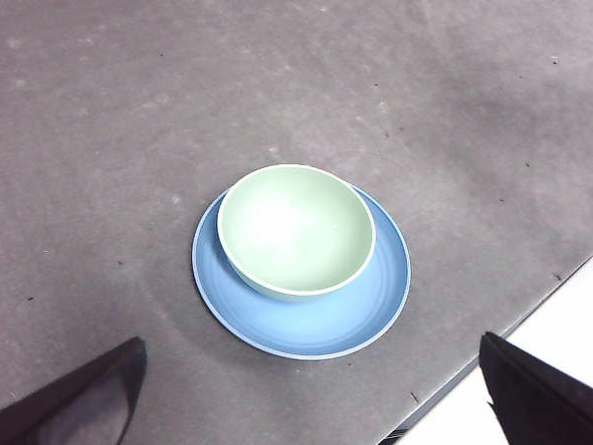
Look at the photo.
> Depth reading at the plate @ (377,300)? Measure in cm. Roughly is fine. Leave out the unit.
42
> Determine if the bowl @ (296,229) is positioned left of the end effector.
Yes
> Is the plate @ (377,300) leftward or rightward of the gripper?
right
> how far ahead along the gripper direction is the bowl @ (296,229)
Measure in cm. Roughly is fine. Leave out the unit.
32
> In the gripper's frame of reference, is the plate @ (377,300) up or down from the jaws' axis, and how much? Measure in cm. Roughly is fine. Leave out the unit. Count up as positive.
-13
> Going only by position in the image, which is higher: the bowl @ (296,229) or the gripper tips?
The bowl @ (296,229)
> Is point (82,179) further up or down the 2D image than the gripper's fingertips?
Up
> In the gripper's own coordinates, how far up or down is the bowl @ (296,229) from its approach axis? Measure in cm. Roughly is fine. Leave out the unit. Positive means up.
-8
